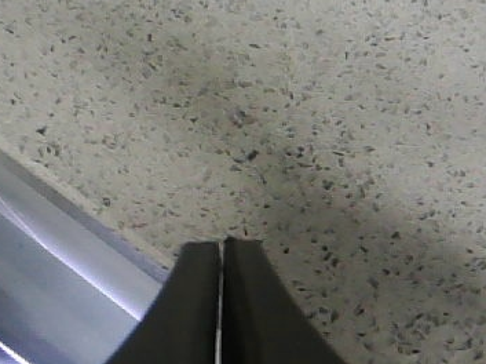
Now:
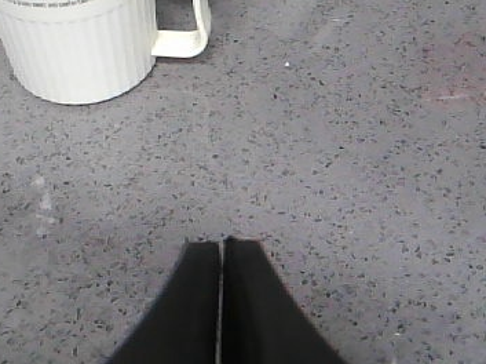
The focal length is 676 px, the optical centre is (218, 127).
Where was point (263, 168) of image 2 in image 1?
out of view
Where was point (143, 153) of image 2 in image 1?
out of view
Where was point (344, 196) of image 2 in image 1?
out of view
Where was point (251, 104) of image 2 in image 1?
out of view
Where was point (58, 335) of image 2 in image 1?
[132, 18]
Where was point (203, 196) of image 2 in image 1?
out of view
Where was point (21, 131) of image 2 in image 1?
out of view
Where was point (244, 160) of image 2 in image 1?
out of view
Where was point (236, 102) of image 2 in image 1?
out of view
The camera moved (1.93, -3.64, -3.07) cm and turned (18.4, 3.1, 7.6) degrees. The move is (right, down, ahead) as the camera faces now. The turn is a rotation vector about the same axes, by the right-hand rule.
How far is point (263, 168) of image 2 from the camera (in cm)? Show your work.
In image 1: out of view, so can't triangulate
Depth ≈ 30.8 cm
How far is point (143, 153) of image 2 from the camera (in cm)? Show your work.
In image 1: out of view, so can't triangulate
Depth ≈ 31.5 cm
